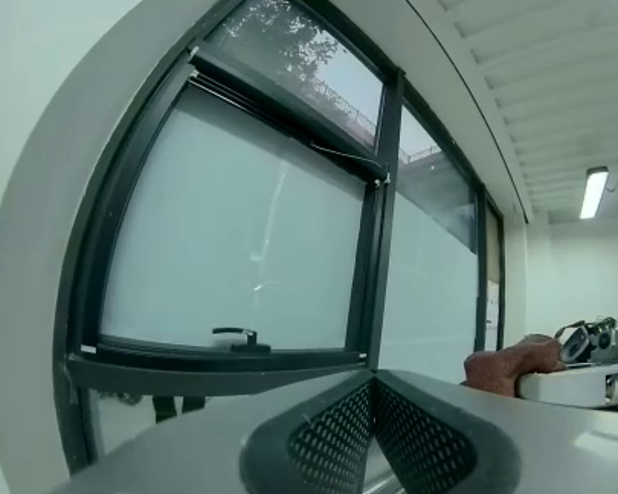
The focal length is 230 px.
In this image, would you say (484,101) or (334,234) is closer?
(334,234)

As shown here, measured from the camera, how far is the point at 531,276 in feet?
6.76

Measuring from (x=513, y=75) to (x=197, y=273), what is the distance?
2137mm

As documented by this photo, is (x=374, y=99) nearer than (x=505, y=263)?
Yes

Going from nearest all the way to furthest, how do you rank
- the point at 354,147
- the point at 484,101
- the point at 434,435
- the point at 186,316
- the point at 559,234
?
the point at 434,435
the point at 186,316
the point at 354,147
the point at 484,101
the point at 559,234

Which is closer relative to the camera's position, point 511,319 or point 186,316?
point 186,316

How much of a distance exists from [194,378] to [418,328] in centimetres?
110.6

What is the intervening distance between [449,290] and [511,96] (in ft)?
5.26

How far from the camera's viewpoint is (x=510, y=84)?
1.06 meters

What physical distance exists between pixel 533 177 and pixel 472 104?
54.52 inches

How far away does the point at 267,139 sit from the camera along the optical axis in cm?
78.6

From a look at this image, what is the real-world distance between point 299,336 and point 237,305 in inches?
9.45

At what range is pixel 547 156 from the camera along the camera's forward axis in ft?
4.58

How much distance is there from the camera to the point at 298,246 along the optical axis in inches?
32.03

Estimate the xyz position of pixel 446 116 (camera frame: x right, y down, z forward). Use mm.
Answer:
(991, -1039, 1429)

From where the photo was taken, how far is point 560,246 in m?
1.85

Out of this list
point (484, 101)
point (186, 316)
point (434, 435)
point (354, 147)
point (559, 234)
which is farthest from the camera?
point (559, 234)

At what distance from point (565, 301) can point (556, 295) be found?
0.483 feet

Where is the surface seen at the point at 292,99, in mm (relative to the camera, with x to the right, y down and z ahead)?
(-77, -497, 733)

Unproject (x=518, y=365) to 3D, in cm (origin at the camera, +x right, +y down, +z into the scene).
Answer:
(16.0, 9.6, 12.0)

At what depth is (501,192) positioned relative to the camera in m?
2.05

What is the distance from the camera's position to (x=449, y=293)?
4.637ft

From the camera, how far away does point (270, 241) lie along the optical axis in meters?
0.76
